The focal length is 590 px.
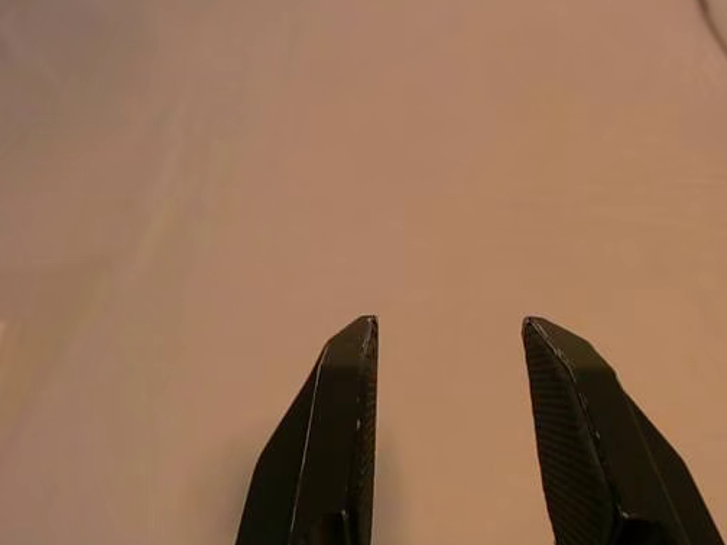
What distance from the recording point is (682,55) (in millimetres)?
560

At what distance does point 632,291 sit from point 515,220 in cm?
10.1

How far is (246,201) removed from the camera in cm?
49.8

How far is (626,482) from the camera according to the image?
2.69 inches

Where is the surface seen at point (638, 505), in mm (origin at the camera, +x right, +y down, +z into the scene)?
(31, 27, 66)

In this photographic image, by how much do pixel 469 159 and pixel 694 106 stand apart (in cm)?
22.1

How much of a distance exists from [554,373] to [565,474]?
1.5 centimetres

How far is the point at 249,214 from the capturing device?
490mm

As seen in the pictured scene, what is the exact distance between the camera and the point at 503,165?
48.9cm

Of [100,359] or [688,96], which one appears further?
[688,96]

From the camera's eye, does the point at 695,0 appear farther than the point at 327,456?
Yes

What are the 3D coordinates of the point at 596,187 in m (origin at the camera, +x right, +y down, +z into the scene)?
(0.189, -0.069, 0.466)

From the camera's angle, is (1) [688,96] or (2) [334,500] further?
(1) [688,96]

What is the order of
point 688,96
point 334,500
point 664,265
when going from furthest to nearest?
1. point 688,96
2. point 664,265
3. point 334,500

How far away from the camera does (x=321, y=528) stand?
6.7 centimetres

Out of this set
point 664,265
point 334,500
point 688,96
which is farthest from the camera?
point 688,96

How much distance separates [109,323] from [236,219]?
0.403 ft

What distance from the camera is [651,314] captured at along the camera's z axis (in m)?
0.396

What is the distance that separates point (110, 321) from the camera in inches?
17.81

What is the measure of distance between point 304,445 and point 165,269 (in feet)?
1.385

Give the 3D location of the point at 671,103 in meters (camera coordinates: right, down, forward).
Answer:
(0.282, -0.155, 0.520)

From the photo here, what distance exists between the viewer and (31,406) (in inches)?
16.68

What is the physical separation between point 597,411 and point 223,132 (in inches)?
20.52
